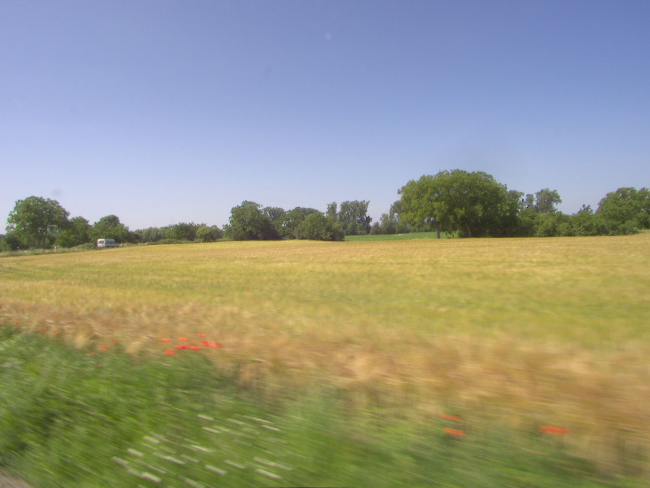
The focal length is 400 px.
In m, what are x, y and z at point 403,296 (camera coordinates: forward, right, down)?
(10.24, 1.99, 1.29)

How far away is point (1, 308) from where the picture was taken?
7562 millimetres

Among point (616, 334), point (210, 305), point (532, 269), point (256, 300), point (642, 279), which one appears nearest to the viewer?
point (616, 334)

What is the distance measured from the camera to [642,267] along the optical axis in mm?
13999

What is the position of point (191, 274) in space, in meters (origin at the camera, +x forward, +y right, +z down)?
(17.81, -6.07, 1.33)

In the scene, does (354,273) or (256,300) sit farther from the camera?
(354,273)

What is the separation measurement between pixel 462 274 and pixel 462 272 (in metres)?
0.75

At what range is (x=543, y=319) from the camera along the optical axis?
23.3 ft

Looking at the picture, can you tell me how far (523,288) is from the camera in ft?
34.6

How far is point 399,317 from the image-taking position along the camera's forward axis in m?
7.72

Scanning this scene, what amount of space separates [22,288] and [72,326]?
823cm

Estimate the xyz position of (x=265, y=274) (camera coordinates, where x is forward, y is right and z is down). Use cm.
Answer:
(1677, -253, 124)

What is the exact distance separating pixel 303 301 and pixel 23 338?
5.62 m

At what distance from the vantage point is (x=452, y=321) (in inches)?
280

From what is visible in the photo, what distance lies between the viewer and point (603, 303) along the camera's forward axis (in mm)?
8286

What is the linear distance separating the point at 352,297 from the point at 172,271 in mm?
13078

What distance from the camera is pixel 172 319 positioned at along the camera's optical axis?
23.6 feet

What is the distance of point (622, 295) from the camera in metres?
9.38

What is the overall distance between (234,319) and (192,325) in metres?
0.72

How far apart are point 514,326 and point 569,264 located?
12.2m

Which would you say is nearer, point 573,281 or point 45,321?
point 45,321

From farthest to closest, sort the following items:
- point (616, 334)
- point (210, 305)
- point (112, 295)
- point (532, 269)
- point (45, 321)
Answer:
point (532, 269), point (112, 295), point (210, 305), point (45, 321), point (616, 334)

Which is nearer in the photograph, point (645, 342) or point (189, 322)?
point (645, 342)
